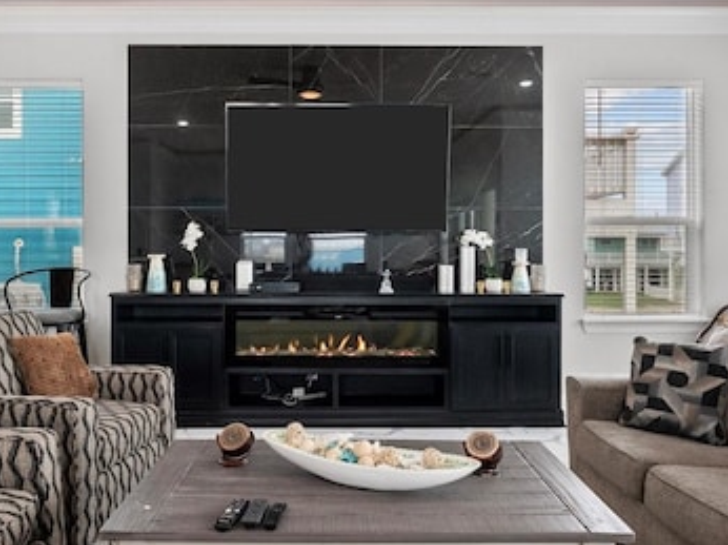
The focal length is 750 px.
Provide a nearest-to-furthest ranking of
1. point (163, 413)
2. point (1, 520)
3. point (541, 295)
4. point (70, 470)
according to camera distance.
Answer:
point (1, 520) < point (70, 470) < point (163, 413) < point (541, 295)

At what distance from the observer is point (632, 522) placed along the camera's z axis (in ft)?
9.24

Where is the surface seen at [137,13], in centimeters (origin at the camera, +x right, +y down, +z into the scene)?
(-158, -180, 505)

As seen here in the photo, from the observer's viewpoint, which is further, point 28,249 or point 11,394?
point 28,249

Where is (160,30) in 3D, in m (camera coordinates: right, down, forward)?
(-1.43, -1.70, 5.12)

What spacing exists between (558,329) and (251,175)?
7.61ft

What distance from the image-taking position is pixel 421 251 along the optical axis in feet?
17.4

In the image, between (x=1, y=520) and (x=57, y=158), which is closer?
(x=1, y=520)

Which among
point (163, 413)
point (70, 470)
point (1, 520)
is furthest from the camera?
point (163, 413)

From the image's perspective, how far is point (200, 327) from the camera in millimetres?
4921

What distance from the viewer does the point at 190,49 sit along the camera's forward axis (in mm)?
5134

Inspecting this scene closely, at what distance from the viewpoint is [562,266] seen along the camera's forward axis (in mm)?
5411

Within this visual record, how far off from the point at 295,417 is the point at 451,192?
189 centimetres

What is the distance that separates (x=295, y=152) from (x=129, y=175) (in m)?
1.19

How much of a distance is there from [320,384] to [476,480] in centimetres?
288

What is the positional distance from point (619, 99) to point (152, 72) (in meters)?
3.31

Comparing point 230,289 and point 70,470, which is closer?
point 70,470

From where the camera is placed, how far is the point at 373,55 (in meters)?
5.21

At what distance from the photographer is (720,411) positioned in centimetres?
299

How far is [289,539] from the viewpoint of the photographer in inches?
71.8

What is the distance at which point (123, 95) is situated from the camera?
516cm

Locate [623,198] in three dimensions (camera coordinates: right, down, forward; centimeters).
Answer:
(184, -53, 543)

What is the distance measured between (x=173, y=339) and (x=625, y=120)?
11.5 feet
